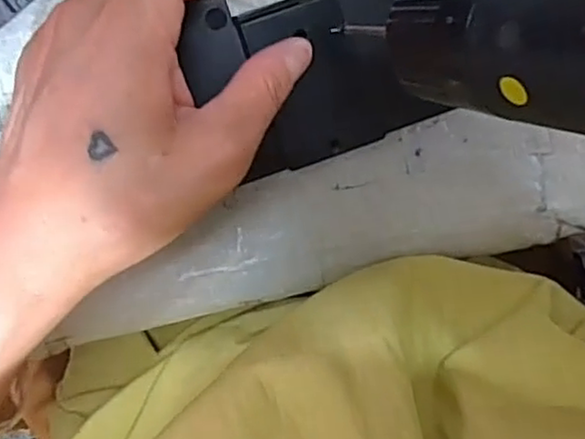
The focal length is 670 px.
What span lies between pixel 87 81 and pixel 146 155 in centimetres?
2.8

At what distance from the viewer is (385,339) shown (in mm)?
206

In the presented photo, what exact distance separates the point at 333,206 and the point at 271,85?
7.8 cm

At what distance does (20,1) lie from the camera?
0.245 meters

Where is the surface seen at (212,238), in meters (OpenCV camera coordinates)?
(-0.033, 0.007, 0.272)

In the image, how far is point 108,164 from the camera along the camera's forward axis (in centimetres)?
18.5

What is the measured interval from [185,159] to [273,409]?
0.073m

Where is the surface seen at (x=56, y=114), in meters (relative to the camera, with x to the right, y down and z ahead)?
(-0.069, -0.030, 0.187)

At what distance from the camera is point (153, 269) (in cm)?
27.0

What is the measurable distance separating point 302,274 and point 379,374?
93 millimetres

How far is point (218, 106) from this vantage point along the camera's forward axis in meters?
0.203

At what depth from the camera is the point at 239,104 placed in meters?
0.205

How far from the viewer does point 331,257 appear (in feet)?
0.920

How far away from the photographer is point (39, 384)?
43.6cm

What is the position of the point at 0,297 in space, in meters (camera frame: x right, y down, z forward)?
(-0.082, 0.022, 0.186)

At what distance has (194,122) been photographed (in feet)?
0.648
